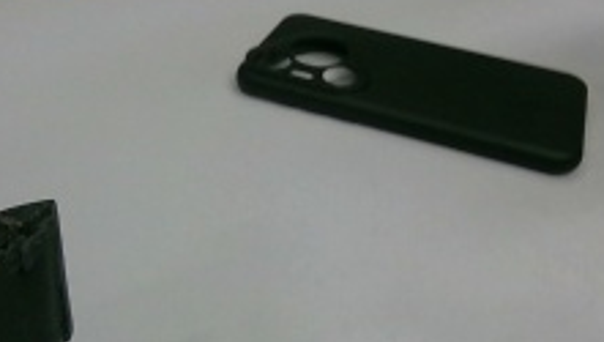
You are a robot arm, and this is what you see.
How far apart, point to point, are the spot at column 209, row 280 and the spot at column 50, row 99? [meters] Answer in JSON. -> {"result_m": 0.139}
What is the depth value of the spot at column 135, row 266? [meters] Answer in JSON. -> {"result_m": 0.211}
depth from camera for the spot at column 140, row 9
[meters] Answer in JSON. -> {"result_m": 0.360}
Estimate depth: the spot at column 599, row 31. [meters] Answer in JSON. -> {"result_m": 0.362}
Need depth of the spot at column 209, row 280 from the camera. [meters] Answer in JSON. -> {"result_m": 0.208}
